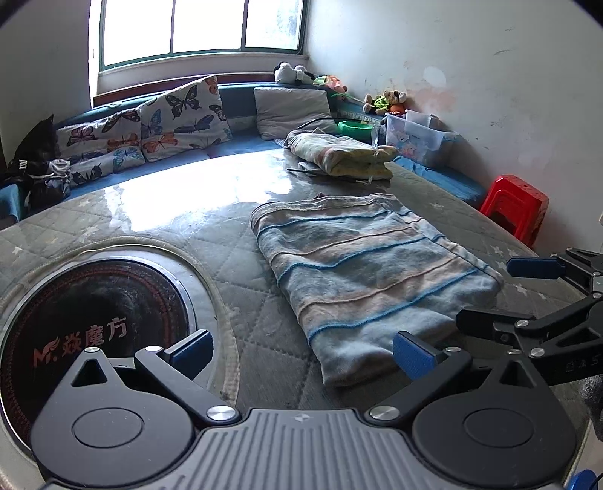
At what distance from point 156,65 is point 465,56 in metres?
2.391

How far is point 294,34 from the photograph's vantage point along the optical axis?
2.254m

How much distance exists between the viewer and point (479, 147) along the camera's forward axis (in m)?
1.387

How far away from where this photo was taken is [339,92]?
2055 mm

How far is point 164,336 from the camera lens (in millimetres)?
205

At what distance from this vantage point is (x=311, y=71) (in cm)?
242.9

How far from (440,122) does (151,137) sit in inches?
73.13

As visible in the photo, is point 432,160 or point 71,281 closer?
point 71,281

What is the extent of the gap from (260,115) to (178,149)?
664mm

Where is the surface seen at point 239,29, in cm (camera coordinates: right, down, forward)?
(-63.3, -230.8, 196.8)

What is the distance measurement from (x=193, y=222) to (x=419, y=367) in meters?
0.305

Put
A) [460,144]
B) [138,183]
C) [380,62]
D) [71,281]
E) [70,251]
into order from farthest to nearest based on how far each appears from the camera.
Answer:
[380,62] > [460,144] > [138,183] > [70,251] > [71,281]

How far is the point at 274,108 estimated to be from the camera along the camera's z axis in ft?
5.836

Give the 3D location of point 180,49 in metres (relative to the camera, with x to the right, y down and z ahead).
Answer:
(-1.144, -1.992, 1.826)

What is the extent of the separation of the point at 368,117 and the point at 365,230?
1.915 metres

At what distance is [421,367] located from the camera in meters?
0.105

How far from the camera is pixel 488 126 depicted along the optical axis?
127.6cm

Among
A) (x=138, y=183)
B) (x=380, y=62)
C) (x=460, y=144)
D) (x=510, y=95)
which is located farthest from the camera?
(x=380, y=62)

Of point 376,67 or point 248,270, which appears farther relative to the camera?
point 376,67

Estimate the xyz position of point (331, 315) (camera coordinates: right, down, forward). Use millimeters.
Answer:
(20, 37, 201)

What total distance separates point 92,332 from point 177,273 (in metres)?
0.106

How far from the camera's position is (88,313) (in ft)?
0.685
